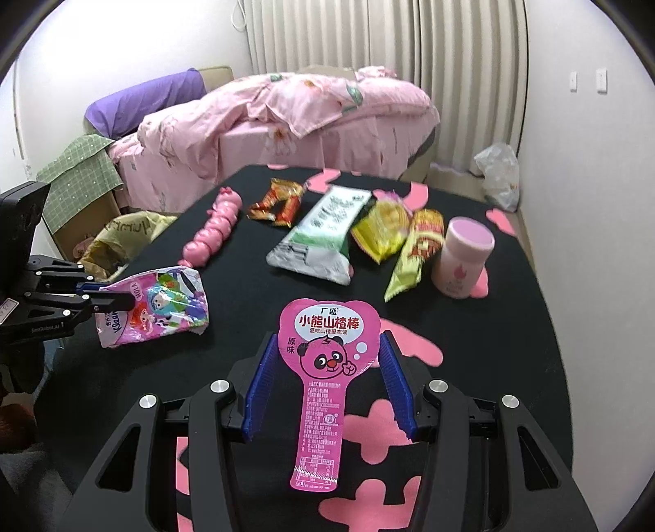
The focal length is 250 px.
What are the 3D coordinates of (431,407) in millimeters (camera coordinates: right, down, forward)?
(33, 43, 69)

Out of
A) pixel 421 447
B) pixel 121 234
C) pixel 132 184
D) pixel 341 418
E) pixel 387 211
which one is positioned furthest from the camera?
pixel 132 184

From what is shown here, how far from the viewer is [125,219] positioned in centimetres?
38.7

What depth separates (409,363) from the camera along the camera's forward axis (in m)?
0.091

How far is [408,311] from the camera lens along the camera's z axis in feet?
0.735

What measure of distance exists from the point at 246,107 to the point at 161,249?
52.8 cm

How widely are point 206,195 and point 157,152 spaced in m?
0.636

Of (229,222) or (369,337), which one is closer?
(369,337)

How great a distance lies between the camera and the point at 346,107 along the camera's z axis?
0.470 meters

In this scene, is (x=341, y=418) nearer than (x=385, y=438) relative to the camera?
Yes

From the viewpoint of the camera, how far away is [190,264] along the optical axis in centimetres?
24.6

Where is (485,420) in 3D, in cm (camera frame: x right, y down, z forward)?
(5.0, 4.7, 6.0)

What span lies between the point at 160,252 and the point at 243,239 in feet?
0.395

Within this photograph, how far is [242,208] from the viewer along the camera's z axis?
0.352 m

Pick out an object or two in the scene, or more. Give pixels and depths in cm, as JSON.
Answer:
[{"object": "pink heart-headed snack wrapper", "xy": [317, 413], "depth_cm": 10.0}, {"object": "pink jar", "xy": [463, 258], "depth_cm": 20.9}, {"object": "pink bed", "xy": [307, 119], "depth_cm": 43.3}]

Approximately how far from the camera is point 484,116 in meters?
1.428

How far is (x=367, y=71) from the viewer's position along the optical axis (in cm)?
133.1

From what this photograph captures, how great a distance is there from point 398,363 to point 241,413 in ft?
0.197
